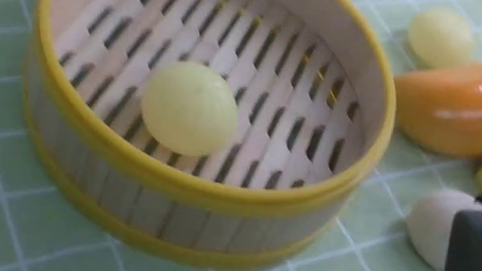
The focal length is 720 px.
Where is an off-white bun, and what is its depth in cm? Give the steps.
Pixel: (431, 216)
Opposite edges: (418, 253), (461, 192)
Size in the image = √((461 - 418)² + (253 - 192)²) = 75 px
Real size ≈ 4.9 cm
Distance = focal length × real size / size in the image = 720 × 4.9 / 75 = 47.0 cm
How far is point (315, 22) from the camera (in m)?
0.510
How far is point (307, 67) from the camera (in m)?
0.490
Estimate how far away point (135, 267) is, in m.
0.383
